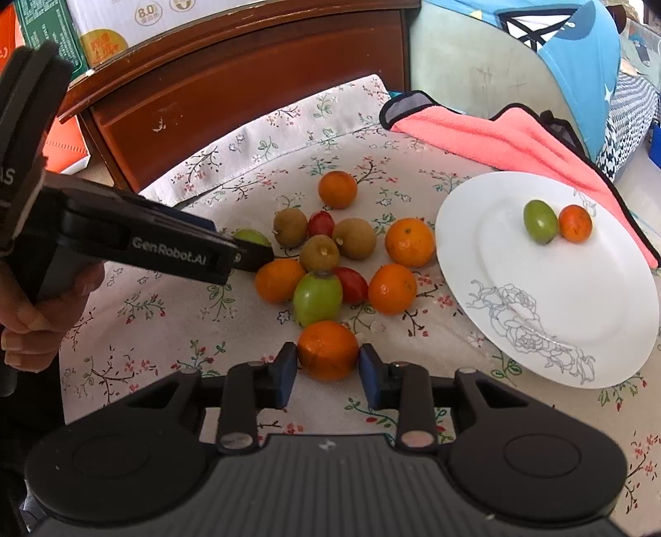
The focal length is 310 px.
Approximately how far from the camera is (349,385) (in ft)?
0.534

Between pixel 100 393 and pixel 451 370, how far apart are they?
9.60 inches

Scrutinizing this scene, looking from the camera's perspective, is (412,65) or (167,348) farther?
(412,65)

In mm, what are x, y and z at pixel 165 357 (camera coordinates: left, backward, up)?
(112, -189, -55)

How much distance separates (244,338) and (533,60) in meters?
0.423

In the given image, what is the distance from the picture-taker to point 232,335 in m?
0.194

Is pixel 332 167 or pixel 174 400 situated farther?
pixel 332 167

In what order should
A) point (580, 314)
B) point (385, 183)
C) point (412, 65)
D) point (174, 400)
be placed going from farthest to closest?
point (412, 65) → point (385, 183) → point (580, 314) → point (174, 400)

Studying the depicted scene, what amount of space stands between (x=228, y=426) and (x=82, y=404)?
0.210 m

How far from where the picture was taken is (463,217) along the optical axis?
0.703 feet

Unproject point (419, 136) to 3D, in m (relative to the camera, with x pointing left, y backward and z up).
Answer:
(-0.103, -0.306, 0.158)

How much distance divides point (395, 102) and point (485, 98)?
0.134 meters

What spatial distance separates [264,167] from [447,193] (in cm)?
19.3

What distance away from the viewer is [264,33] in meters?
0.261

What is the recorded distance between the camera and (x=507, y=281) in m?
0.181

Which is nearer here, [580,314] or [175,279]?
[580,314]

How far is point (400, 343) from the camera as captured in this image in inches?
6.80

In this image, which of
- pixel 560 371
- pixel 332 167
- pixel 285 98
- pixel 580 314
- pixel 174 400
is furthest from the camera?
pixel 285 98

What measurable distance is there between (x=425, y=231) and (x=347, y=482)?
168 mm

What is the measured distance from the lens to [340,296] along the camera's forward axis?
0.175m

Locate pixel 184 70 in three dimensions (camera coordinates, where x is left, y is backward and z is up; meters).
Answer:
(0.151, -0.246, 0.221)

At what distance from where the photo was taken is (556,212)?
0.696 feet

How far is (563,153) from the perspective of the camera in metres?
0.225
